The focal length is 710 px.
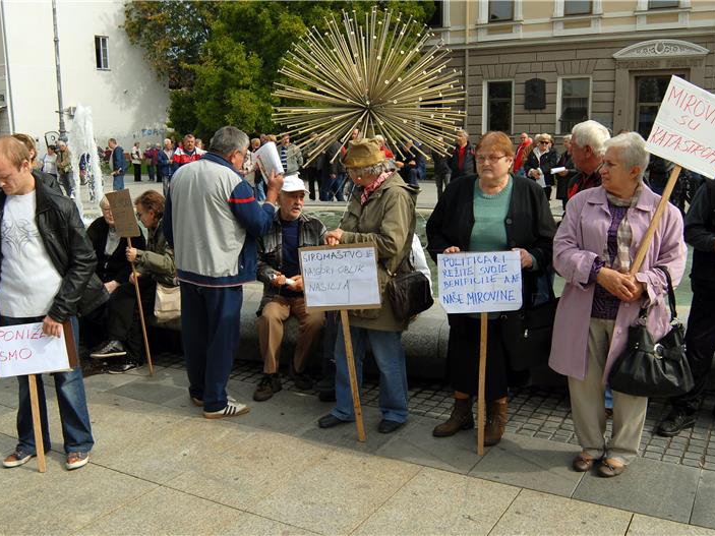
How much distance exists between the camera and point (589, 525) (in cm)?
327

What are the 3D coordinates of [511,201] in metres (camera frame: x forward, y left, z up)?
(4.03, -0.87, 0.37)

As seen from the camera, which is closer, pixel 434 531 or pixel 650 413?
pixel 434 531

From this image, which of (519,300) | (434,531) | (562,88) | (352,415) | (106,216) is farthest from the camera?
(562,88)

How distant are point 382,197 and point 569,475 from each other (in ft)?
6.22

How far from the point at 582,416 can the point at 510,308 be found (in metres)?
0.69

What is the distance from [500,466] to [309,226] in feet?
7.34

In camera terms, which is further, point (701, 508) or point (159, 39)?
point (159, 39)

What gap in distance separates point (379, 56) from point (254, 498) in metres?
3.28

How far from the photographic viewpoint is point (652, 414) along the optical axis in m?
4.62

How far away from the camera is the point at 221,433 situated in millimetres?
4483

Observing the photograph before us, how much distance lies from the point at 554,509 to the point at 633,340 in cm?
92

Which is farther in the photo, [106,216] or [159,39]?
[159,39]

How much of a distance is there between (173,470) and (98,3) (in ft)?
139

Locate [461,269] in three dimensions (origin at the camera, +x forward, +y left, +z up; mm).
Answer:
(3944, -574, -6)

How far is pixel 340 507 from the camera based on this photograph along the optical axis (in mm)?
3512

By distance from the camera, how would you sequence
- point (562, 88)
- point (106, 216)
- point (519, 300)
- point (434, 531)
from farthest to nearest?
point (562, 88), point (106, 216), point (519, 300), point (434, 531)

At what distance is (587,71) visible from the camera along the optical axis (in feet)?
87.9

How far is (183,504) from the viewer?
11.7ft

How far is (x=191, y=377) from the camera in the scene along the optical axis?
16.4 feet

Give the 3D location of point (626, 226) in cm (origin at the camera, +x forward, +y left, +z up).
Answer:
(360, -136, 21)

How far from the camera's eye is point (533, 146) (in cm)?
1592

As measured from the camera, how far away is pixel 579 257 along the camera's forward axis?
3.60 meters
